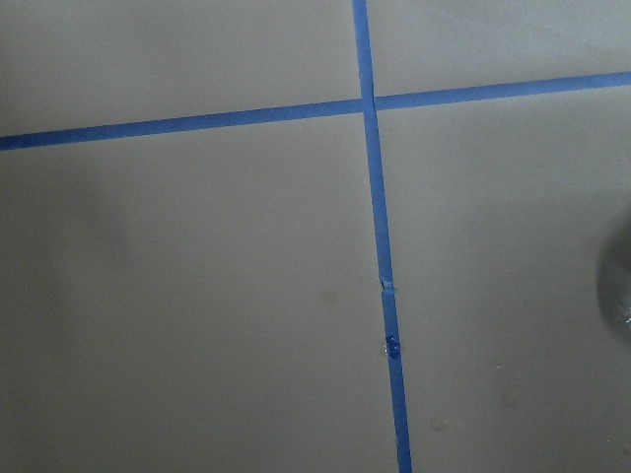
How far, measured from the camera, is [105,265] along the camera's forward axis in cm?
33.9

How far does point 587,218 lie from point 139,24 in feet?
1.174

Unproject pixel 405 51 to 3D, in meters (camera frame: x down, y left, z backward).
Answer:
(-0.137, -0.065, -0.334)

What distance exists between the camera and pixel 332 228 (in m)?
0.339

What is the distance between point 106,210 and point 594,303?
36.9 centimetres

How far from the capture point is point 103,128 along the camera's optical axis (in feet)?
1.097

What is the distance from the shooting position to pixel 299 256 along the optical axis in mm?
340

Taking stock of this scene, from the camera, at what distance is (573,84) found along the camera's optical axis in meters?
0.336

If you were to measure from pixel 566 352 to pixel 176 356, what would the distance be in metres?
0.292

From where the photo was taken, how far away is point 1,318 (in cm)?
34.0

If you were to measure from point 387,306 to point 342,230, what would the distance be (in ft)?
0.219

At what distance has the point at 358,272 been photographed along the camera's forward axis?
1.119 ft

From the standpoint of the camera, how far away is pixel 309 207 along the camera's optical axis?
1.110 feet

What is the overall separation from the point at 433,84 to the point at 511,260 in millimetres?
142

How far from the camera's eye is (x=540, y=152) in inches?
13.30

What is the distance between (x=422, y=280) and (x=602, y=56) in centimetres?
21.1

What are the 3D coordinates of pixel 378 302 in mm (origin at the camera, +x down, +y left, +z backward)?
(47, -46, -342)

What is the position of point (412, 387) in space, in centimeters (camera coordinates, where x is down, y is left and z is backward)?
(11.2, -7.3, -34.5)
